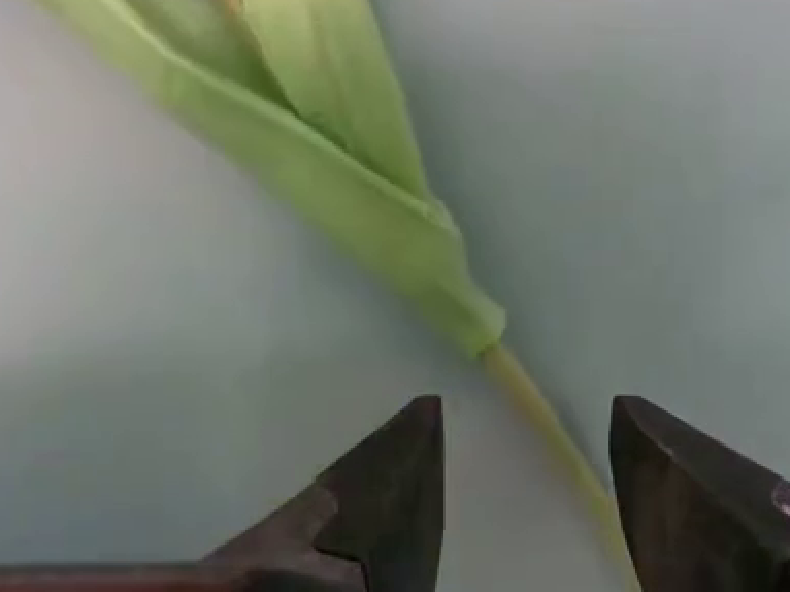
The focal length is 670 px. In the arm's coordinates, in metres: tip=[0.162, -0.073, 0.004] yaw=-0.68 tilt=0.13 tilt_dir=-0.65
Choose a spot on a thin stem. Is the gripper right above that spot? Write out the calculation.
Thin stem: at (545, 430)
Spot straight below the gripper: (523, 419)
Error right in the picture ≈ 0.005 m
Error up in the picture ≈ -0.003 m
Picture right, in the arm's axes = (cos(yaw), sin(yaw)) = (cos(-0.68), sin(-0.68)) = (0.778, -0.629)
Picture up, in the arm's axes = (-sin(yaw), cos(yaw)) = (0.629, 0.778)
Move = error right × picture right + error up × picture up = 0.005 × (0.778, -0.629) + (-0.003) × (0.629, 0.778) = (0.002, -0.005) m
Target = tip + move = (0.162, -0.073) + (0.002, -0.005) = (0.164, -0.078) m
Length of the move = √(0.002² + (-0.005)²) = 0.005 m
Lined up (within 0.02 m)? 0.005 < 0.02, so yes
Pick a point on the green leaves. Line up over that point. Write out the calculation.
Green leaves: at (316, 161)
Spot straight below the gripper: (523, 419)
Error right in the picture ≈ -0.030 m
Error up in the picture ≈ 0.044 m
Picture right, in the arm's axes = (cos(yaw), sin(yaw)) = (cos(-0.68), sin(-0.68)) = (0.778, -0.629)
Picture up, in the arm's axes = (-sin(yaw), cos(yaw)) = (0.629, 0.778)
Move = error right × picture right + error up × picture up = -0.030 × (0.778, -0.629) + 0.044 × (0.629, 0.778) = (0.004, 0.053) m
Target = tip + move = (0.162, -0.073) + (0.004, 0.053) = (0.166, -0.020) m
Length of the move = √(0.004² + 0.053²) = 0.053 m
Already lined up (within 0.02 m)? 0.053 ≥ 0.02, so no
